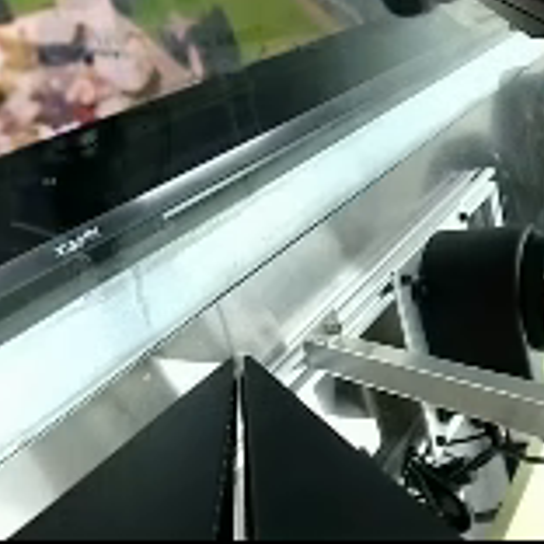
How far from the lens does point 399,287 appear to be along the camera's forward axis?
587 mm

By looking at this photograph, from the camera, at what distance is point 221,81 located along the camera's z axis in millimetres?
438

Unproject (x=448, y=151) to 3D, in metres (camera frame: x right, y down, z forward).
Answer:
(0.150, -0.103, 0.722)

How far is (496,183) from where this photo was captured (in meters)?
0.84

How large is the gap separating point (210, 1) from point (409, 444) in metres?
0.34

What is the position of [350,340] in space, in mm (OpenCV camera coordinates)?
(45, 39, 487)

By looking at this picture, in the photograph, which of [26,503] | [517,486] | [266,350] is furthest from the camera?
[517,486]

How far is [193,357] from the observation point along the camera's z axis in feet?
1.35

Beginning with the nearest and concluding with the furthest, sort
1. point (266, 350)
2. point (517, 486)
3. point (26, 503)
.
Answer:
point (26, 503) < point (266, 350) < point (517, 486)

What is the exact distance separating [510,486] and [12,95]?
22.61 inches

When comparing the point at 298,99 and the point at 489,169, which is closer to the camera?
the point at 298,99

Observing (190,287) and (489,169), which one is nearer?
(190,287)

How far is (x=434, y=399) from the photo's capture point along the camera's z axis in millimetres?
425

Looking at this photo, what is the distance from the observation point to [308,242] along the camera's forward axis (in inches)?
20.00

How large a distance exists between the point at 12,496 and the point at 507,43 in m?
0.72

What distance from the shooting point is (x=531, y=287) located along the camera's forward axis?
57.3cm

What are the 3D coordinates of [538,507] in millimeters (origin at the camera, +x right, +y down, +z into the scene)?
(235, 208, 754)

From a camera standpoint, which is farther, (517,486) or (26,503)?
(517,486)

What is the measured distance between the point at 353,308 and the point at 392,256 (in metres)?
0.07

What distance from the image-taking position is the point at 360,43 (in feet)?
1.91

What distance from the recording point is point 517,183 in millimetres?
893

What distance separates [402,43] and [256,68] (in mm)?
220

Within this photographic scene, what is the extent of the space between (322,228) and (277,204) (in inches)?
2.10
